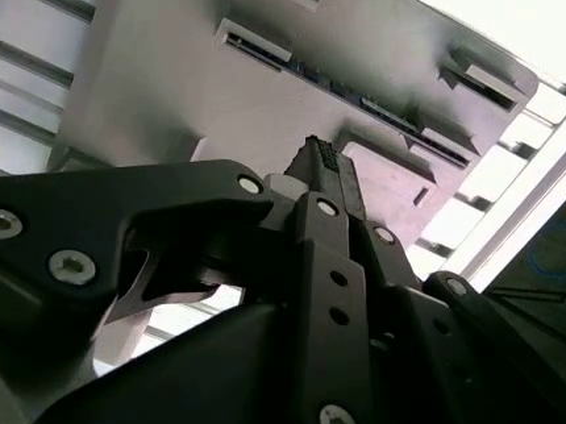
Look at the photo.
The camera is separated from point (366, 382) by 7.5 centimeters.
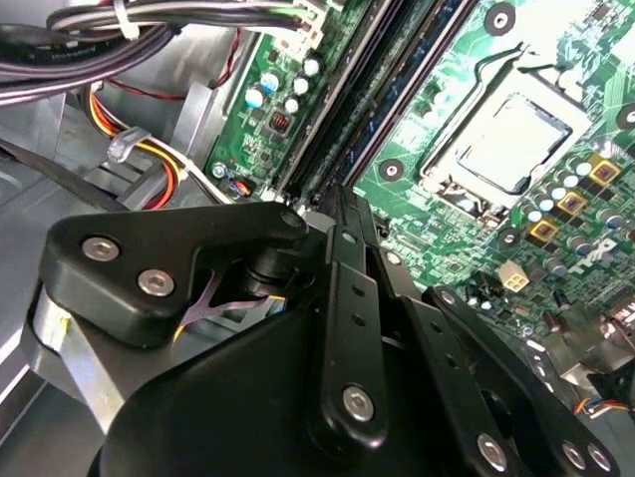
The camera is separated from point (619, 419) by 20.4 centimeters.
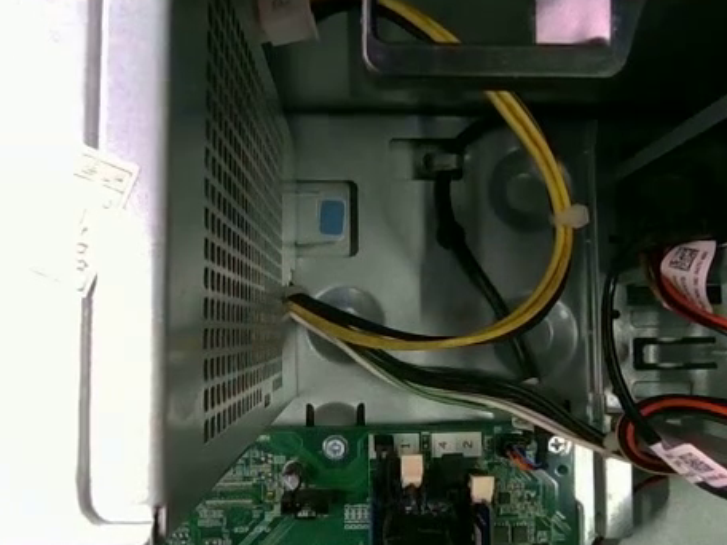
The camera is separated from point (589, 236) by 22.1 centimeters.
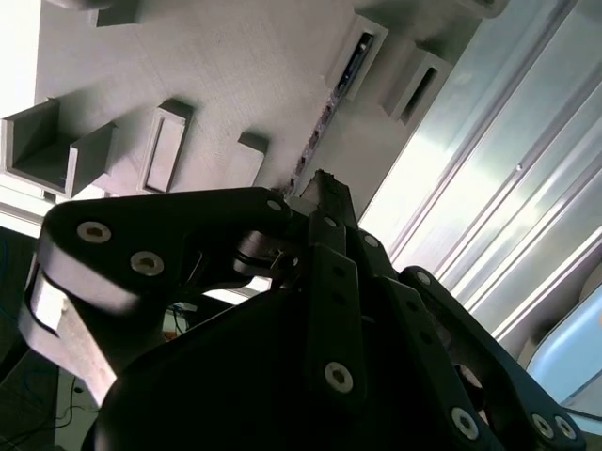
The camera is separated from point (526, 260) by 26.6 centimeters.
